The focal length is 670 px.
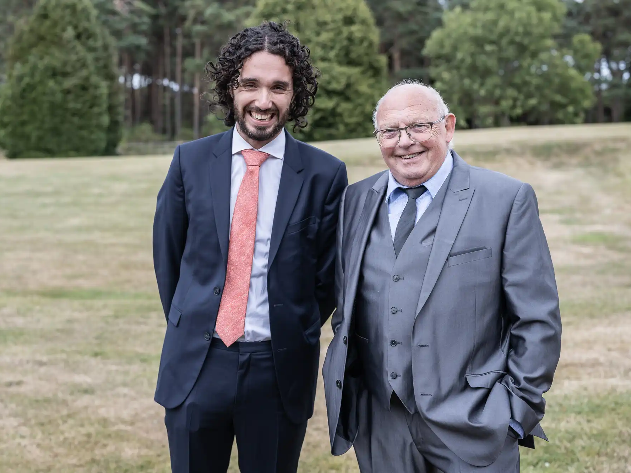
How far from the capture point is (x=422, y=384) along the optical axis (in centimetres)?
246

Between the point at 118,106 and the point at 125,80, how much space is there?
14903mm

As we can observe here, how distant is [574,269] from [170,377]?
29.6 feet

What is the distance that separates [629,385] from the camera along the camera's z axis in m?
5.99

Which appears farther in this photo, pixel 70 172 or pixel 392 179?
pixel 70 172

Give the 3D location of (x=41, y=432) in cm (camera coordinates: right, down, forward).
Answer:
(-209, 149, 506)

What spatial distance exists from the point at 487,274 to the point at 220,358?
3.82 ft

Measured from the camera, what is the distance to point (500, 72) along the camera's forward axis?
36012 millimetres

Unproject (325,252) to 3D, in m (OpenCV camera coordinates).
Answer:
(0.04, 0.07, 3.12)

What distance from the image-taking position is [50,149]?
25.7m

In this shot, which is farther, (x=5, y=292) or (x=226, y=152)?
(x=5, y=292)

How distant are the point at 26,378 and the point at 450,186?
5063 millimetres

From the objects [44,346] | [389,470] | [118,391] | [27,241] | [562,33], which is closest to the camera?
[389,470]

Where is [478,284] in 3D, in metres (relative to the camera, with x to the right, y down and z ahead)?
(0.59, 0.17, 2.44)

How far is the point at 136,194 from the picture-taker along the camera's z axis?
639 inches

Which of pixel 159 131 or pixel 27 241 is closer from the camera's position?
pixel 27 241

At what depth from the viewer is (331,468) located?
4.68m

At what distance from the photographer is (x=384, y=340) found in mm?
2575

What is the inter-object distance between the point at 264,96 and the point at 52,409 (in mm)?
3895

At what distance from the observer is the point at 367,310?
8.67 ft

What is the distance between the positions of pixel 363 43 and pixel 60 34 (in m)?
12.5

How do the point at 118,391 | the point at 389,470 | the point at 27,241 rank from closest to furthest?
the point at 389,470
the point at 118,391
the point at 27,241

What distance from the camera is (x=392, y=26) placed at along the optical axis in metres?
40.0
